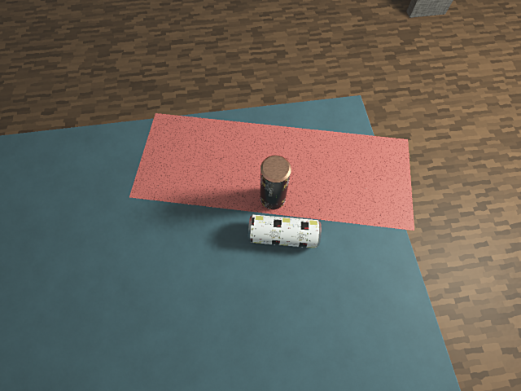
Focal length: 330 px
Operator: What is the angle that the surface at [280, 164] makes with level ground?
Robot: 0 deg
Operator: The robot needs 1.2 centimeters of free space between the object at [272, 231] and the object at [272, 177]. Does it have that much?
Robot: Yes
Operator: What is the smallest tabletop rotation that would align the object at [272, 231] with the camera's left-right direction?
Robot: 5 deg
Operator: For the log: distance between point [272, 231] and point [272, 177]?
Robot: 10.7 centimeters
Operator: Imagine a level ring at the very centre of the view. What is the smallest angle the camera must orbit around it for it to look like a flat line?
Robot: 66 deg
